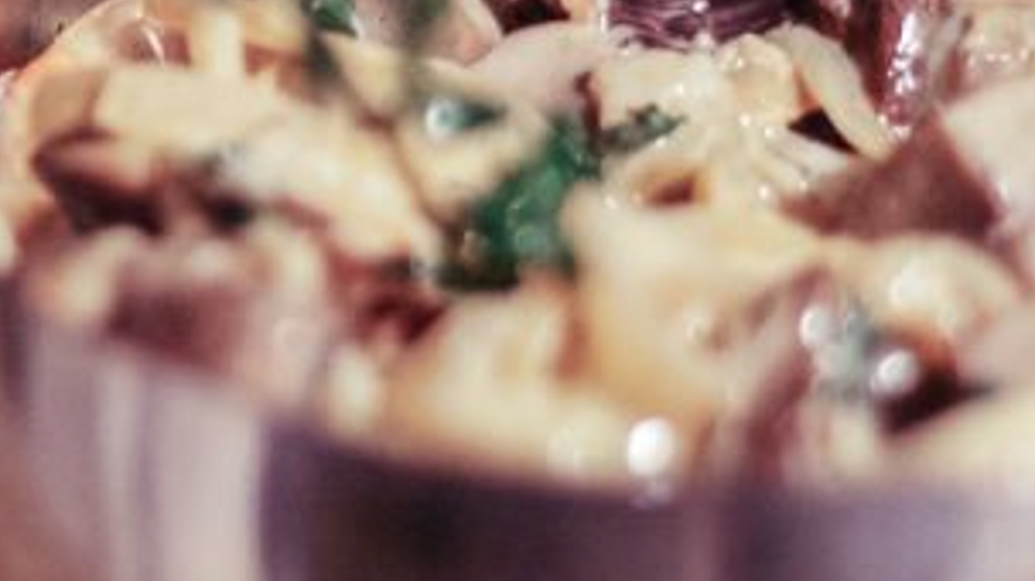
the green herb garnish seen at 541,199 actual length (cm) ... 2.0
the green herb garnish seen at 541,199 camera range (cm) ... 38.9
